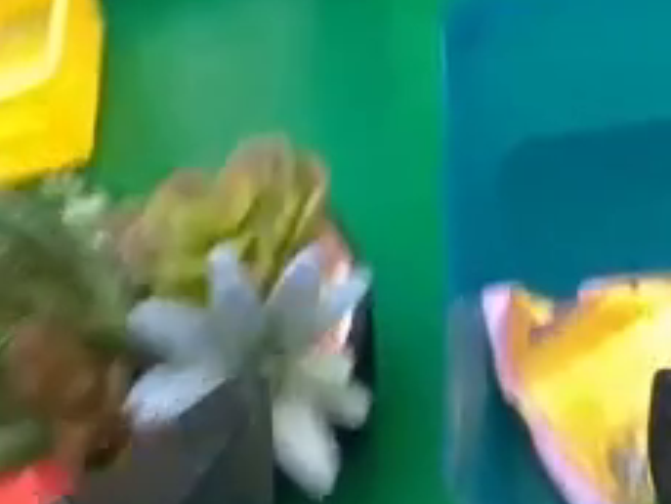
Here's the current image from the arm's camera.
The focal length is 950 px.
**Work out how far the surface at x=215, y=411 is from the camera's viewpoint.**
approx. 3.7 inches

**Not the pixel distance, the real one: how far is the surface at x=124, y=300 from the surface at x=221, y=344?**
approx. 1.2 inches

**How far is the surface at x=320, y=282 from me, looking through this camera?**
approx. 8.8 inches

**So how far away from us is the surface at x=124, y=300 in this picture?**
approx. 9.3 inches

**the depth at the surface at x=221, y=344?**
approx. 8.8 inches

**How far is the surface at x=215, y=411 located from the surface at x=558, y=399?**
approx. 7.4 inches

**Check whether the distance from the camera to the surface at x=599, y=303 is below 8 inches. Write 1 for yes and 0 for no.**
0

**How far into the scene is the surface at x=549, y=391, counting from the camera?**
approx. 10.4 inches

